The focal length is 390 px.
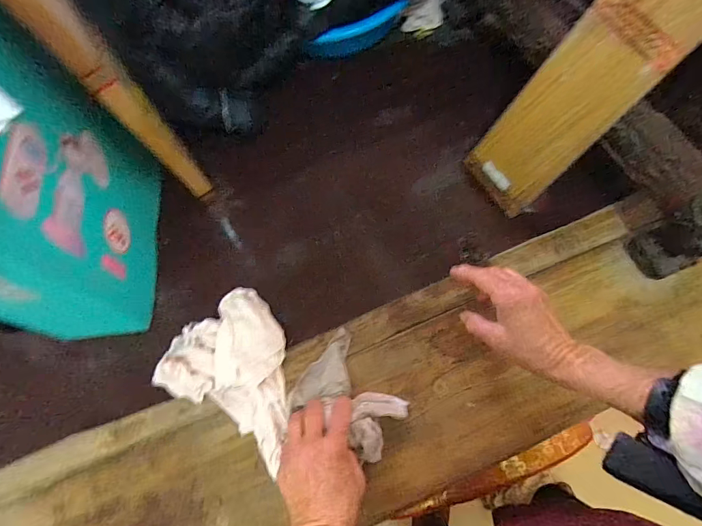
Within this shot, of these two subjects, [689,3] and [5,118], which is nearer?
[5,118]

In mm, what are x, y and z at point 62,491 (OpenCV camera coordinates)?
(-322, 256, 438)

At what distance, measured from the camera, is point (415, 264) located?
0.555 meters

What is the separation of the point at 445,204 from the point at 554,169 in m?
0.143

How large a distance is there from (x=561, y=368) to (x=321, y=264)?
33.8 cm

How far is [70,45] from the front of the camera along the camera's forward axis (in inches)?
13.17

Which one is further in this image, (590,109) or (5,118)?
(590,109)

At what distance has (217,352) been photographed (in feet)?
1.505

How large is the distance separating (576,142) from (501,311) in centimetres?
22.9

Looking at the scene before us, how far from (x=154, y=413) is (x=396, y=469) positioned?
11.52 inches

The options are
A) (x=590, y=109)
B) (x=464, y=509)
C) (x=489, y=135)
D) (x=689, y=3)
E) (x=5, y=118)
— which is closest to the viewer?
(x=5, y=118)

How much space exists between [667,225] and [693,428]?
0.901 ft

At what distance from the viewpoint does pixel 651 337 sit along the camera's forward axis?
480mm

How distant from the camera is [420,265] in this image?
55.3cm

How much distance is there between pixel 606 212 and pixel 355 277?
35.7 centimetres

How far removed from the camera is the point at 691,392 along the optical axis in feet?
0.888

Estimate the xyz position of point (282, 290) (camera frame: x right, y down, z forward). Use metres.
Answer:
(-0.097, 0.039, 0.556)

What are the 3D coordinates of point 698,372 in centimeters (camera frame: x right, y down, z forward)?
(24.7, 7.8, 27.9)

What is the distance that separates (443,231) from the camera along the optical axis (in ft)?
1.814

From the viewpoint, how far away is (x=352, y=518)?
0.343 metres

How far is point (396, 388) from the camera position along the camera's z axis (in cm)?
46.0

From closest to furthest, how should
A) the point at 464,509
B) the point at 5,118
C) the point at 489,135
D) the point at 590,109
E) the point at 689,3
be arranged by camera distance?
1. the point at 5,118
2. the point at 689,3
3. the point at 590,109
4. the point at 489,135
5. the point at 464,509

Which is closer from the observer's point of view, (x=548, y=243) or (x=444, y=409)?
(x=444, y=409)
